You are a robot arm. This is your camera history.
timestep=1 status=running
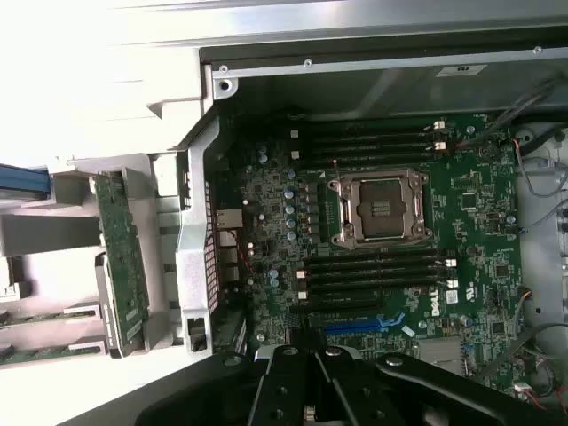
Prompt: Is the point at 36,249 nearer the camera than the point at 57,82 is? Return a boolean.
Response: true

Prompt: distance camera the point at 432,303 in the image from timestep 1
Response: ~35.5 cm

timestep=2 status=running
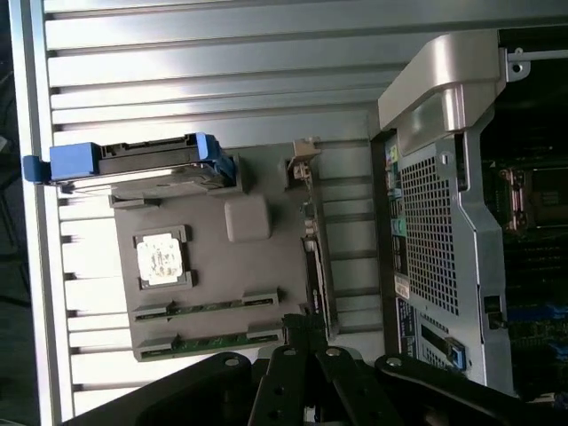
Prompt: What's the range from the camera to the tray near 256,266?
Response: ~36.1 cm

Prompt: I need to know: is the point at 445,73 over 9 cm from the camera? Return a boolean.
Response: true

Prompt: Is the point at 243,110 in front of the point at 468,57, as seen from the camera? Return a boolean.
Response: false

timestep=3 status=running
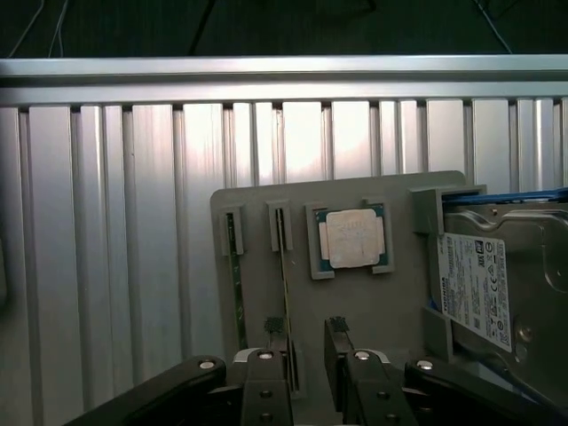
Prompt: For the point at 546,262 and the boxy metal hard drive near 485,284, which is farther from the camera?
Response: the boxy metal hard drive near 485,284

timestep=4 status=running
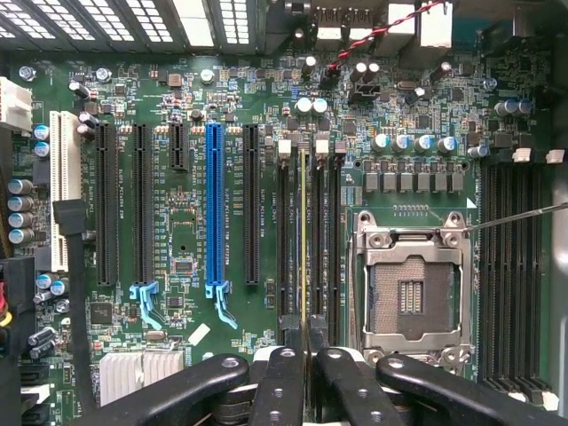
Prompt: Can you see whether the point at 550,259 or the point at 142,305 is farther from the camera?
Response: the point at 550,259

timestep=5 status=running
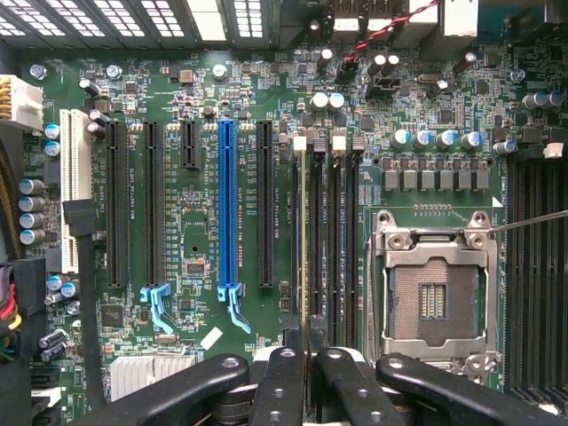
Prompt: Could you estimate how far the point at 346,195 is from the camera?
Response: ~19.7 cm

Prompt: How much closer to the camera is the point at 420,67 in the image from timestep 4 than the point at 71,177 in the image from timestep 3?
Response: 6.6 cm

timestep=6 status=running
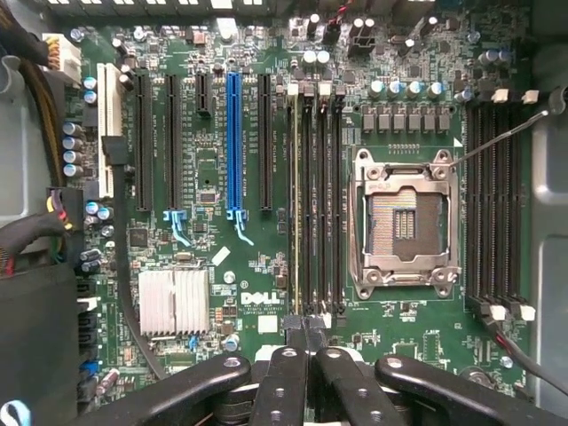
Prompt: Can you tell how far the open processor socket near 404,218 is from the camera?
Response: ~24.0 cm

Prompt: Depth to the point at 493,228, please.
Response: ~24.4 cm

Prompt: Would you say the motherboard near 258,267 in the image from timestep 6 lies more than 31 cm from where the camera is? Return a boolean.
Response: false

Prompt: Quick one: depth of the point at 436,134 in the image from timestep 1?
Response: ~34.2 cm

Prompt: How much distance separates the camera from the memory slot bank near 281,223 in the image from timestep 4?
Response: ~20.4 cm

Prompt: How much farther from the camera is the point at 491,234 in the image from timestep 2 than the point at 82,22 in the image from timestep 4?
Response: 3.6 cm

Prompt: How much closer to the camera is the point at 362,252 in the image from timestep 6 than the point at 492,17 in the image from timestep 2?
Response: 13.2 cm

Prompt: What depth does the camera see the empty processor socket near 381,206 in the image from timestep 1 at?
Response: ~35.1 cm

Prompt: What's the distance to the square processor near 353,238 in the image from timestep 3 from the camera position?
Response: ~26.4 cm

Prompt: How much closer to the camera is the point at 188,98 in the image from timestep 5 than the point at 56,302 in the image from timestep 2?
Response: 17.3 cm

